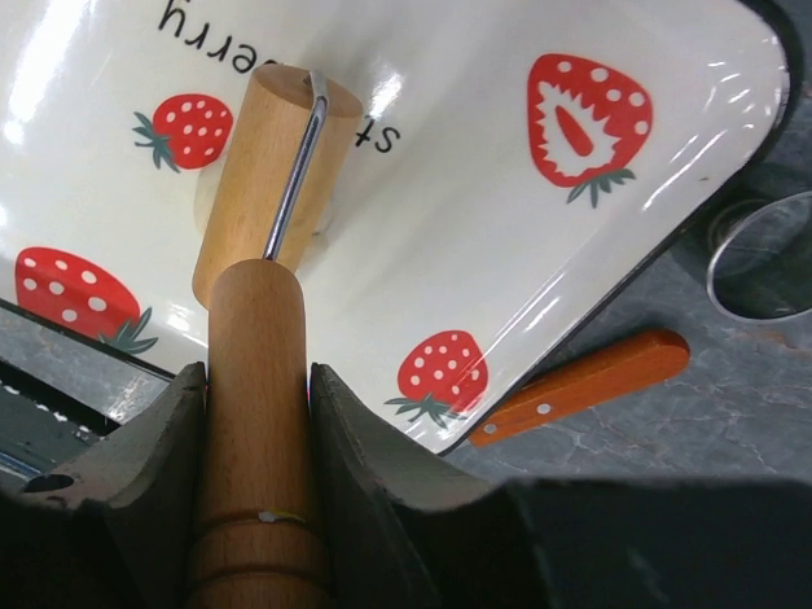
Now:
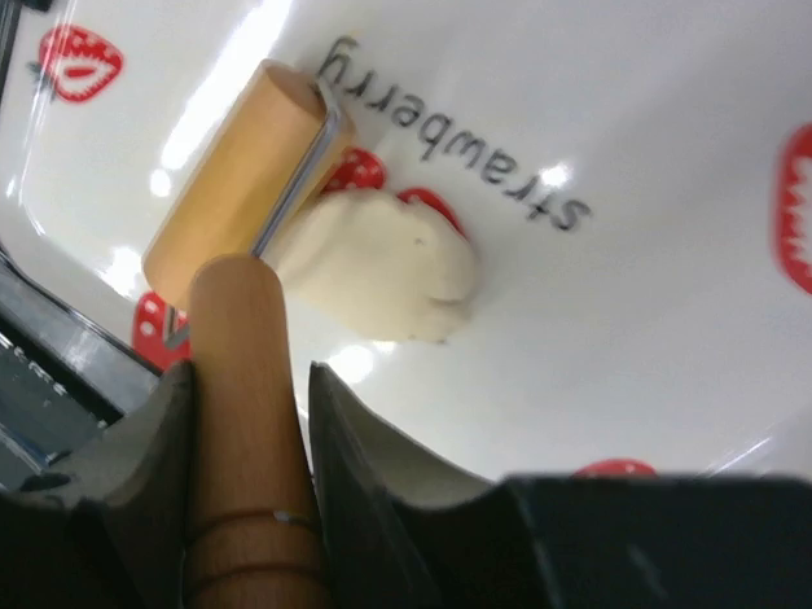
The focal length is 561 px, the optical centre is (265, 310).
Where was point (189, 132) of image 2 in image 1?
[40, 89]
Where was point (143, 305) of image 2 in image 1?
[21, 261]
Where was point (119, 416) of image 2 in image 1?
[13, 372]
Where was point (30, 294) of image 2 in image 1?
out of view
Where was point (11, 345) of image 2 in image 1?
out of view
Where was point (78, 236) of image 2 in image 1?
out of view
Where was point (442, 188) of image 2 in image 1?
hidden
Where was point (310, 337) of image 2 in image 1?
[184, 268]
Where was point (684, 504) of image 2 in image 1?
on the gripper
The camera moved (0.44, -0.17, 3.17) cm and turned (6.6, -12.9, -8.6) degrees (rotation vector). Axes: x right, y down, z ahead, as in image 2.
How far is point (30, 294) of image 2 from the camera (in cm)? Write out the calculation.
In image 1: out of view, so can't triangulate
Estimated depth ≈ 30.2 cm
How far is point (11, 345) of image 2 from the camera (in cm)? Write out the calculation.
In image 1: out of view, so can't triangulate
Estimated depth ≈ 32.5 cm
